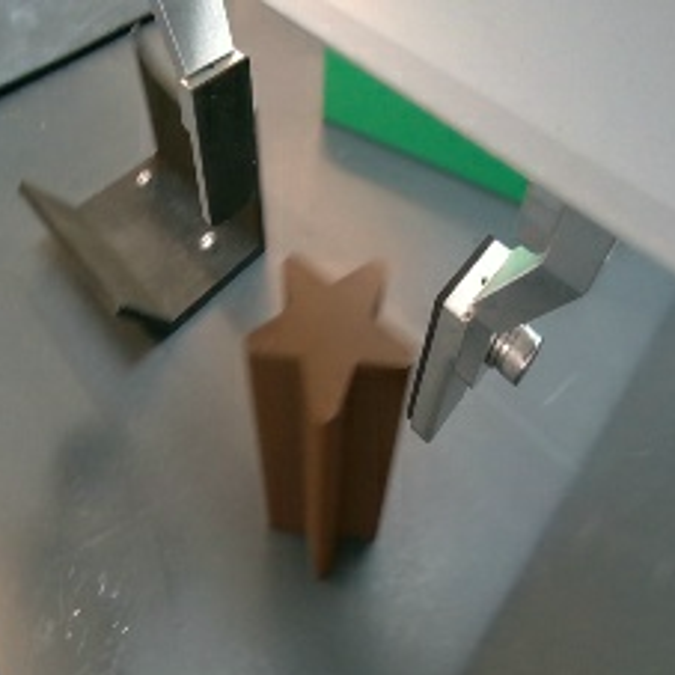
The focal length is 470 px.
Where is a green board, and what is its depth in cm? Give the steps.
Pixel: (358, 102)
Opposite edges: (325, 82), (494, 193)
Size in pixels = sqrt((494 - 325)^2 + (193 - 82)^2) = 202 px
Actual size: about 14.6 cm
Depth = focal length * actual size / size in pixels = 470 * 14.6 / 202 = 34.0 cm
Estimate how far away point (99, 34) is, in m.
0.453
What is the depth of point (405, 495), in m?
0.231
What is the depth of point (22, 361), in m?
0.276
